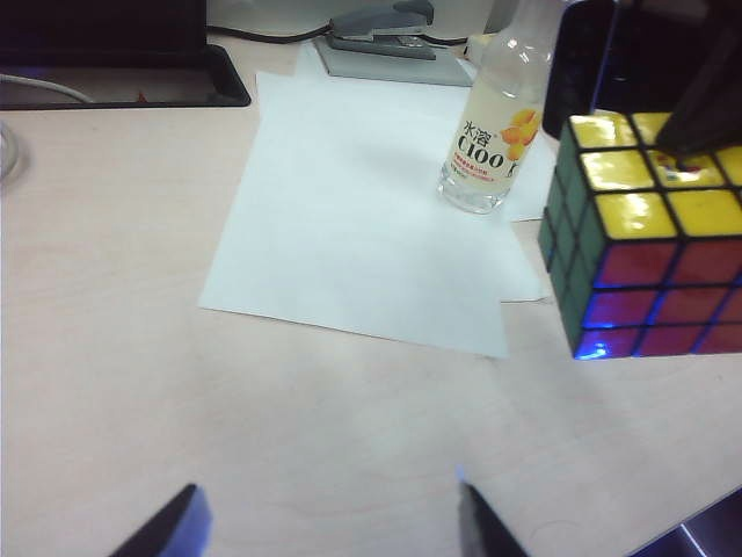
Question: quick depth q: does the bottle at <501, 118> need to go farther from the cam or closer to the cam to get to the cube at <640, 234>? Return JSON.
Answer: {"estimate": "closer"}

Question: Which way should the gripper move sideways to get away from the bottle at <501, 118>, left or right? Return JSON.
Answer: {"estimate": "left"}

Question: Which way sideways should the cube at <640, 234> move so that it sits halfway across the photo horizontally? Return JSON.
Answer: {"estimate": "left"}

Question: With this view, which vertical direction should the gripper go to avoid bumping into the cube at <640, 234>? Return JSON.
Answer: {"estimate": "down"}

